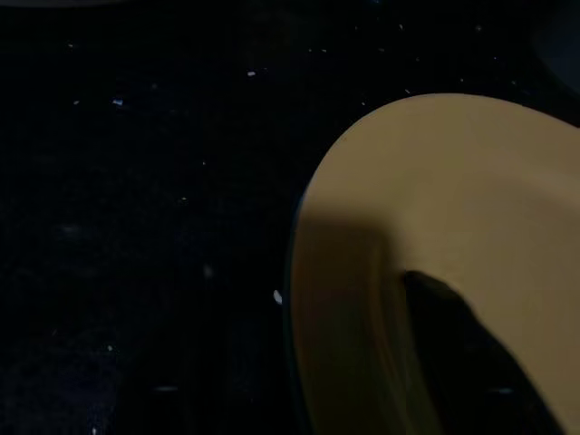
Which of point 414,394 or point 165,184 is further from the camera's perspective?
point 165,184

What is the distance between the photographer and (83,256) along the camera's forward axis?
0.364 feet

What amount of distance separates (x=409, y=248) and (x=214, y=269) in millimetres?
64

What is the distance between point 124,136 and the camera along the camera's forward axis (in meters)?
0.14

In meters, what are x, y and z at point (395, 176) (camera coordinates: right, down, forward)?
(0.035, -0.015, 0.126)

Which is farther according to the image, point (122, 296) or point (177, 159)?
point (177, 159)

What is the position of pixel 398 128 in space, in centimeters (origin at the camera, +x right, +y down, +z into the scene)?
(3.8, -3.3, 13.4)

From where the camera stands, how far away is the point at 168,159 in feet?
0.46

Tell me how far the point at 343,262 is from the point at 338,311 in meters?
0.01

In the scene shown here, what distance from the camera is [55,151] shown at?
129 millimetres

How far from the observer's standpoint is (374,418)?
0.261 ft

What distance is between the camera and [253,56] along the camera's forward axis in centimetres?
18.8

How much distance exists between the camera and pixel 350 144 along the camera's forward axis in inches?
4.70

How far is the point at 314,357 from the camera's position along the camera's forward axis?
79mm

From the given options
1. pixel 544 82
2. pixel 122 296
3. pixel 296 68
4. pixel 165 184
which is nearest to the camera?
pixel 122 296

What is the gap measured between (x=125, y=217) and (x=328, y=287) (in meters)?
0.07

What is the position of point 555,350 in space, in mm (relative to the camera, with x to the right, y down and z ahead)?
(82, 41, 113)

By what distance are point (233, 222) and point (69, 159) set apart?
6.2cm

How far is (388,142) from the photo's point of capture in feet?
0.42

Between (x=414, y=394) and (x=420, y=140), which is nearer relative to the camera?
(x=414, y=394)

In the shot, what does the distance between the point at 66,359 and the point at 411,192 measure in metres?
0.12

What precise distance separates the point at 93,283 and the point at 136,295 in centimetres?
1.3

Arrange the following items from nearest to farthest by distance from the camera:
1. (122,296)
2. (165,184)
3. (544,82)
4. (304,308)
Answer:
(304,308) → (122,296) → (165,184) → (544,82)
